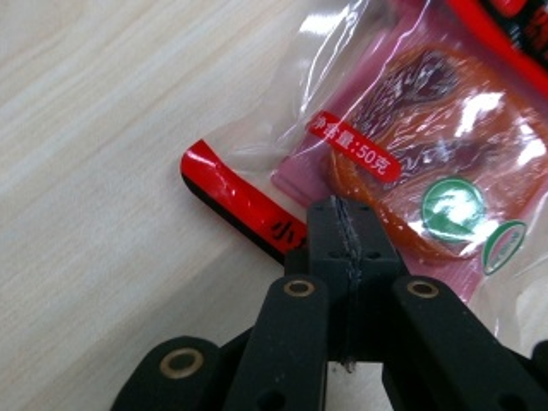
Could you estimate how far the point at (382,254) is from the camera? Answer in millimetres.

It's 72 mm away.

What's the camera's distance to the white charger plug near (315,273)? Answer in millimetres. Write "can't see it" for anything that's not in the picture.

can't see it

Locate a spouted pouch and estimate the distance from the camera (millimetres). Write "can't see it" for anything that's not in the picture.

can't see it

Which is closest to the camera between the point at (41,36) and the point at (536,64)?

The point at (536,64) sits closer.

